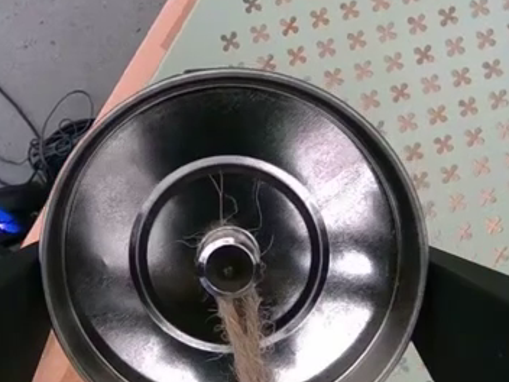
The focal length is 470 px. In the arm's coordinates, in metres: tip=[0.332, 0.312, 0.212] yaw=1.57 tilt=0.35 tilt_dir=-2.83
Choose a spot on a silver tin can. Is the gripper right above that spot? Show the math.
Silver tin can: pixel (234, 251)
Going straight down, the gripper lands at: (229, 263)
Gap right in the image ≈ 0.002 m
Gap up in the image ≈ 0.007 m
Image right, in the arm's axes = (cos(yaw), sin(yaw)) = (cos(1.57), sin(1.57)) = (0.001, 1.000)
Image up, in the arm's axes = (-sin(yaw), cos(yaw)) = (-1.000, 0.001)
Move = gap right × image right + gap up × image up = 0.002 × (0.001, 1.000) + 0.007 × (-1.000, 0.001) = (-0.007, 0.002) m
New position = tip + move = (0.332, 0.312) + (-0.007, 0.002) = (0.325, 0.314) m
Distance to move = √((-0.007)² + 0.002²) = 0.007 m
Lined up (within 0.02 m)? 0.007 < 0.02, so yes
